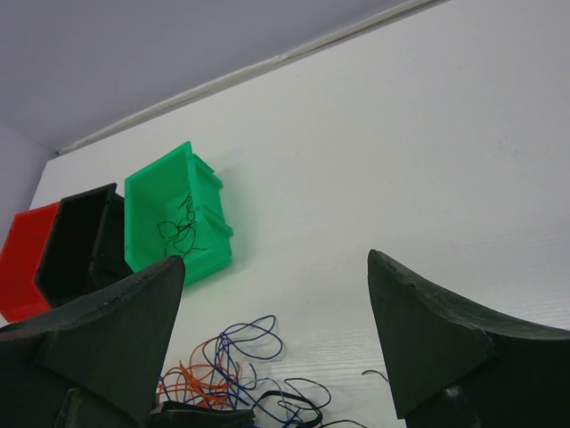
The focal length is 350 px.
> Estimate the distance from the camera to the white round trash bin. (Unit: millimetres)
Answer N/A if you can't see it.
N/A
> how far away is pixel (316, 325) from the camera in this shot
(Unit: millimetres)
381 millimetres.
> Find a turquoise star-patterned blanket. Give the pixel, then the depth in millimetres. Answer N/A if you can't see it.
N/A
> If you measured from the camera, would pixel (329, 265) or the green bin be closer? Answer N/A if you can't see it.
Pixel (329, 265).
